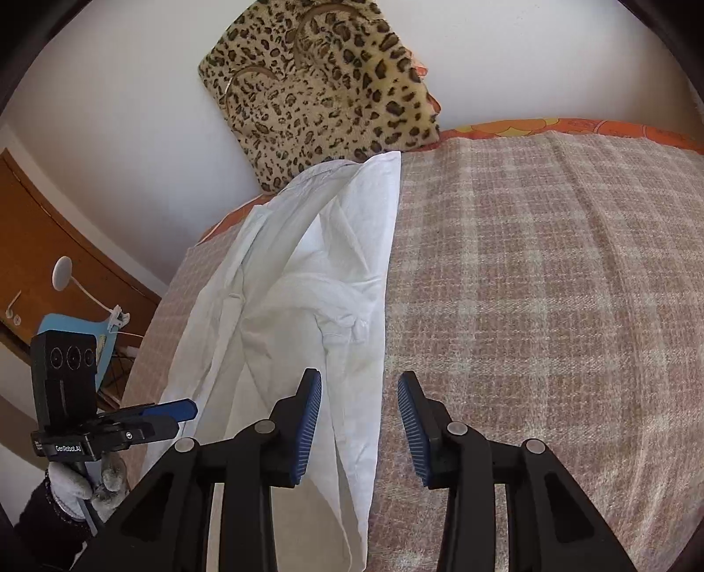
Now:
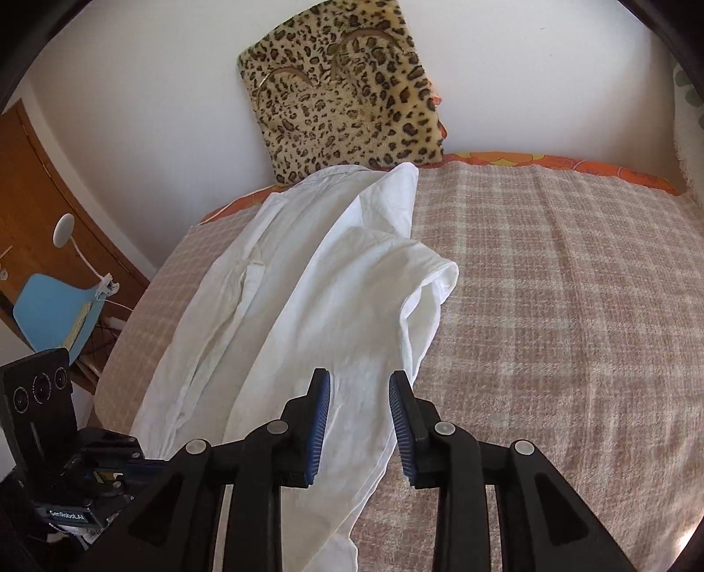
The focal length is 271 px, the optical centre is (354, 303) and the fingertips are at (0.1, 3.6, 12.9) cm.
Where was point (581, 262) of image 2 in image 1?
[631, 265]
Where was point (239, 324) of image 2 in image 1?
[224, 356]
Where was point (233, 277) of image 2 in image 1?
[216, 310]
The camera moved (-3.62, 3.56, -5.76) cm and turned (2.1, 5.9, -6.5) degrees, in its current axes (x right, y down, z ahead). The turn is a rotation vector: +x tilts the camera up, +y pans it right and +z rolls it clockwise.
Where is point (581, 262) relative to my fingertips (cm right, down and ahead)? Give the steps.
In image 1: (631, 265)
Lens distortion: too large to triangulate
Depth by eye ≈ 17.9 cm
Right of the camera ≈ 20.7 cm
Down from the camera ≈ -3.8 cm
Offset = (right, down, depth) - fingertips = (20.7, -3.8, 17.9) - (0.1, 3.6, 12.9) = (20.6, -7.4, 5.0) cm
Between the fingers? no
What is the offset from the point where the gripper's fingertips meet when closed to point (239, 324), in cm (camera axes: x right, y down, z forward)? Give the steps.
In image 1: (224, 356)
Lens distortion: too large to triangulate
Depth by eye ≈ 27.4 cm
Right of the camera ≈ -12.5 cm
Down from the camera ≈ 2.3 cm
Offset = (right, down, depth) - fingertips = (-12.5, 2.3, 27.4) - (0.1, 3.6, 12.9) = (-12.6, -1.3, 14.5) cm
Between the fingers? no
